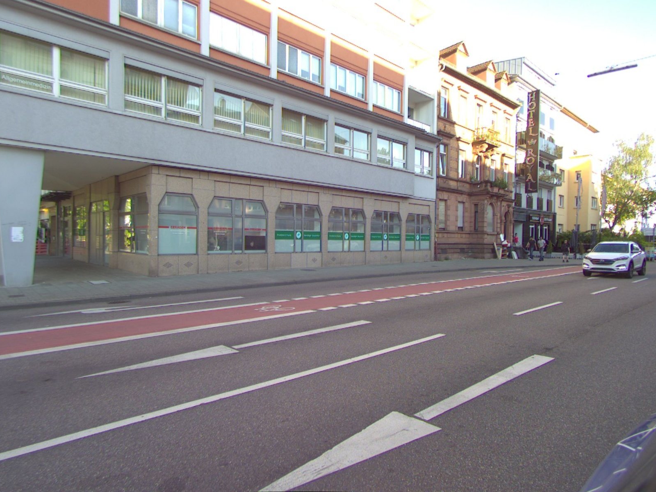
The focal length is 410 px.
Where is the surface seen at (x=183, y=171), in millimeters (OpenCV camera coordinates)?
(-5554, -2719, 15225)

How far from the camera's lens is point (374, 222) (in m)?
23.5

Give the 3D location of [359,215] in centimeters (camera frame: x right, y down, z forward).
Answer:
(177, -169, 2334)

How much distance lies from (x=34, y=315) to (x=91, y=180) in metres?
12.8

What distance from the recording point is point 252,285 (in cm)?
1379

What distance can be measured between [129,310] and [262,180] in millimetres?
9977

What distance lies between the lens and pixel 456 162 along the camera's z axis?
29.9 metres

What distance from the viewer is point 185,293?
464 inches

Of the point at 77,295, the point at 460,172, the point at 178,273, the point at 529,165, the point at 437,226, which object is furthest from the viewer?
the point at 529,165

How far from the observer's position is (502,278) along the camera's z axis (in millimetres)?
17363

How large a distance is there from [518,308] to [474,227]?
23.2 metres

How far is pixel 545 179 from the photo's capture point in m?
41.0

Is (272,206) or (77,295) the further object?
(272,206)

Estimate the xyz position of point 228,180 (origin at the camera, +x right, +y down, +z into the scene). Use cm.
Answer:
(-413, -262, 1662)

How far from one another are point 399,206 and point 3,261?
1966 cm

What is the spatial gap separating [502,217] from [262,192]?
22.1m

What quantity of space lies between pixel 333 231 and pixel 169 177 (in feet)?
29.6

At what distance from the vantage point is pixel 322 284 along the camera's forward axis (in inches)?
567

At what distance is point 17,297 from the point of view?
9.76m

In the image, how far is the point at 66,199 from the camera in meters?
25.0

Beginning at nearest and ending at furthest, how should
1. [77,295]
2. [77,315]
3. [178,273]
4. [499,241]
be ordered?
[77,315]
[77,295]
[178,273]
[499,241]

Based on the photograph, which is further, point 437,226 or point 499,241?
point 499,241

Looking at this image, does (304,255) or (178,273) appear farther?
(304,255)
